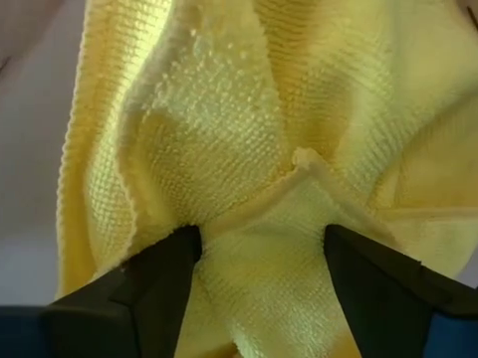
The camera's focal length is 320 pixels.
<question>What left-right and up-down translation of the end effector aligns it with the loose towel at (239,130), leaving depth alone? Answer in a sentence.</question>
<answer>To aim the arm at the loose towel at (239,130), jog it 0.8 centimetres to the left and 3.9 centimetres up.</answer>
